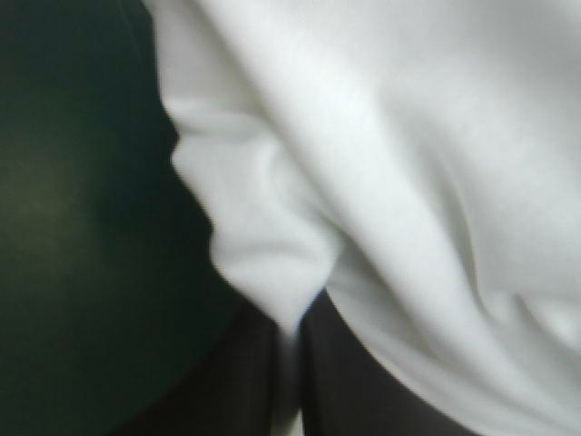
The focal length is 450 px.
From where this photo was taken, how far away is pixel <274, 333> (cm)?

~9.2 centimeters

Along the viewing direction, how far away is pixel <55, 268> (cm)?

~13.8 centimeters

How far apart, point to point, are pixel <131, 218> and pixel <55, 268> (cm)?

~2.8 centimeters

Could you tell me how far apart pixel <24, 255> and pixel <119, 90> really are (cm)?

~5.8 centimeters

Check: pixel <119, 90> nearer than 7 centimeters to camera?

no

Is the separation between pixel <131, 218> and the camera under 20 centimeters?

yes

